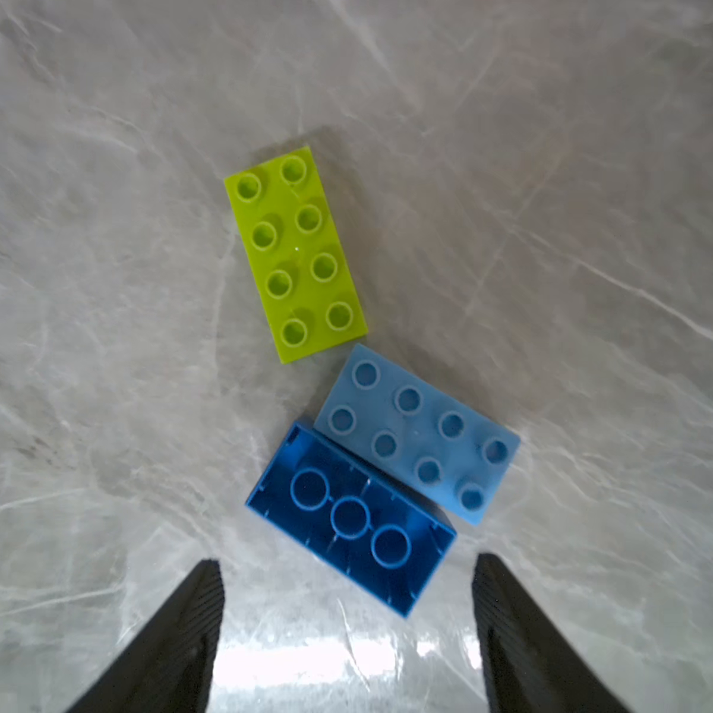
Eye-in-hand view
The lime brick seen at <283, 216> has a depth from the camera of 0.137 m.
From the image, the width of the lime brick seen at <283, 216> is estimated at 0.031 m.
